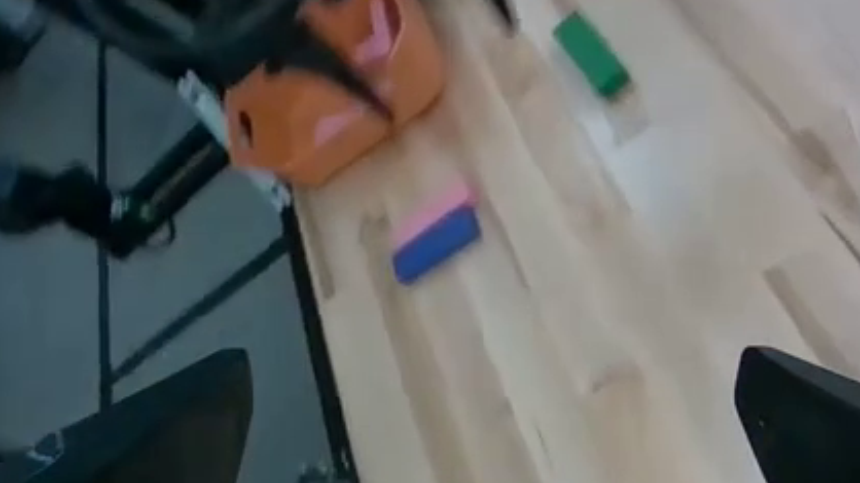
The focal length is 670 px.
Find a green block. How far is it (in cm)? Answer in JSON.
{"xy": [581, 40], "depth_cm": 48.8}
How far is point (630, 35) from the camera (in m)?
0.48
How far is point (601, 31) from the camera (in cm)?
49.6
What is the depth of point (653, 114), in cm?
45.2
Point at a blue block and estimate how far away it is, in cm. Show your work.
Position in the image: (453, 233)
Endpoints: (395, 272), (475, 218)
Apparent span = sqrt((475 - 395)^2 + (272 - 218)^2) = 97 px
Physical span ≈ 7.7 cm
Depth = focal length * physical span / apparent span = 670 * 7.7 / 97 = 53.2 cm
